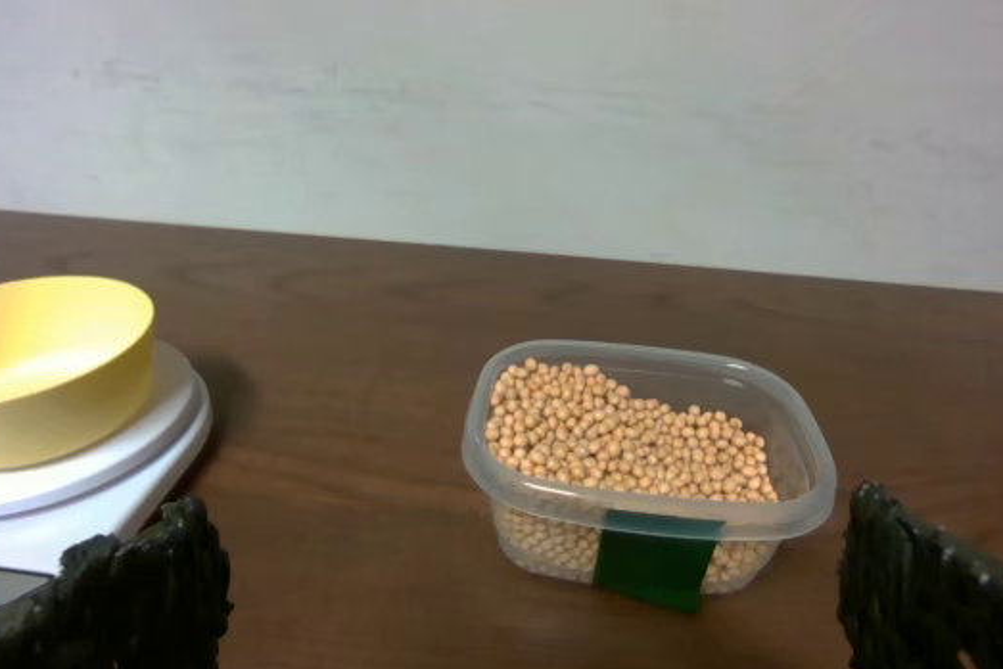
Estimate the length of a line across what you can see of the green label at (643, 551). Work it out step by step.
True size ≈ 4.7 cm
Edges: (598, 539), (705, 568)
Size in the image = √((705 − 598)² + (568 − 539)²) = 111 px
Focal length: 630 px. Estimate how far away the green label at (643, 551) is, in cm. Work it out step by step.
Depth = focal length × true size / size in the image = 630 × 4.7 / 111 = 26.7 cm
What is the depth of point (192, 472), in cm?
34.0
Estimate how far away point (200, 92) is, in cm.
56.2
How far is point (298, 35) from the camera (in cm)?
53.4
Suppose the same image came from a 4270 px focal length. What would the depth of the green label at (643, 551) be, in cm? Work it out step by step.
Depth = focal length × true size / size in the image = 4270 × 4.7 / 111 = 180.8 cm
